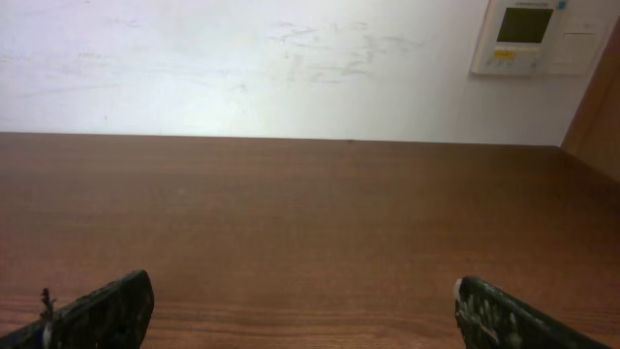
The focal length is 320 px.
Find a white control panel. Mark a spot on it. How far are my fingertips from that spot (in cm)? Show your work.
Where the fingertips would meet: pixel (306, 289), depth ≈ 9.5 cm
White control panel: pixel (528, 35), depth ≈ 53.7 cm
Forward = object depth - fingertip depth = 53.7 - 9.5 = 44.2 cm
Right of the fingertips ≈ 38.2 cm
Down from the fingertips ≈ -27.3 cm
Distance = √(forward² + right² + down²) = √(44.2² + 38.2² + (-27.3)²) = 64.5 cm
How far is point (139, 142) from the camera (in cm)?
59.1
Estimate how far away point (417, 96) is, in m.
0.598
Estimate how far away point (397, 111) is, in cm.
61.2
